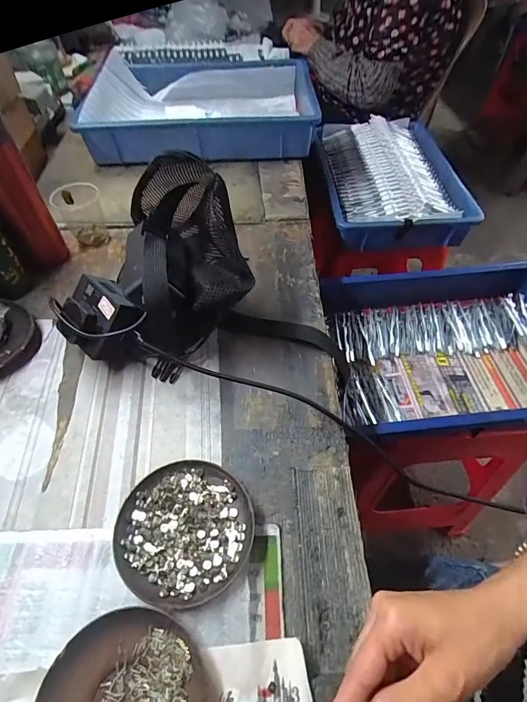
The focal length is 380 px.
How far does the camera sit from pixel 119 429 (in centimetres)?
40.6

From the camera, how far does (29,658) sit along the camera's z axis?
0.289 metres

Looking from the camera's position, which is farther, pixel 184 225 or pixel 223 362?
pixel 184 225

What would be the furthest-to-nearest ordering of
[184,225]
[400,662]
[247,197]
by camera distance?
[247,197]
[184,225]
[400,662]

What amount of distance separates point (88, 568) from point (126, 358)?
0.211 m

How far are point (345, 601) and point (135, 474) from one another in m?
0.218

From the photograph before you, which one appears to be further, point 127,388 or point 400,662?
point 127,388

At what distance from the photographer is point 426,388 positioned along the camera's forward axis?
60.1 cm

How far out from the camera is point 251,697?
10.82 inches

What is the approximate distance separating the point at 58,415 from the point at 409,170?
78.9 cm

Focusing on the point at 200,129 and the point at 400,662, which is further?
the point at 200,129

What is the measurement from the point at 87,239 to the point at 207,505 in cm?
44.5

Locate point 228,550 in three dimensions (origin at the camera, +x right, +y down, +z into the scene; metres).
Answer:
(-0.029, 0.167, 0.320)

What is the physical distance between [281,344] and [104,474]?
9.34 inches

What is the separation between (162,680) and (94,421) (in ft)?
0.777

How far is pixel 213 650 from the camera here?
0.942 ft

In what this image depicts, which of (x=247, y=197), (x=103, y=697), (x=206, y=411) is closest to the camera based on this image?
(x=103, y=697)

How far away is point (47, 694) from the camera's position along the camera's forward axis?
0.870 ft

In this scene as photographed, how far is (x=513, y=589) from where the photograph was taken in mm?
254

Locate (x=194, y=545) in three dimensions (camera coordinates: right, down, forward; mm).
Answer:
(-58, 164, 321)

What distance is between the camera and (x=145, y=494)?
35.1cm

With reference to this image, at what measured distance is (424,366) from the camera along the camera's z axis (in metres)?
0.623

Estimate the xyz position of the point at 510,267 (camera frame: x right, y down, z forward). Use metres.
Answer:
(0.422, -0.143, 0.654)
